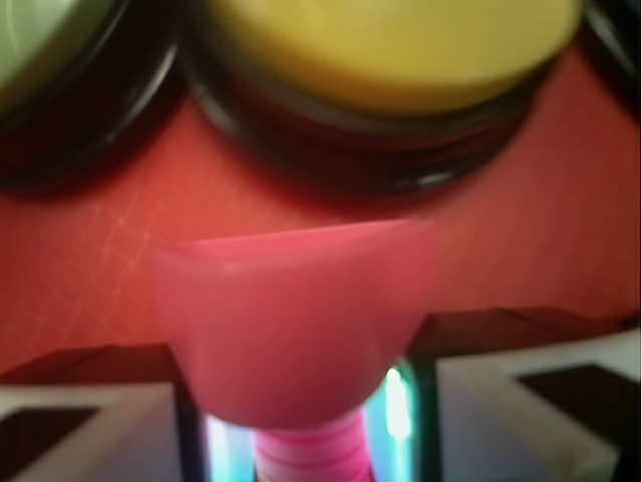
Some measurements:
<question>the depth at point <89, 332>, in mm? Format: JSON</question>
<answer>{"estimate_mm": 87}</answer>
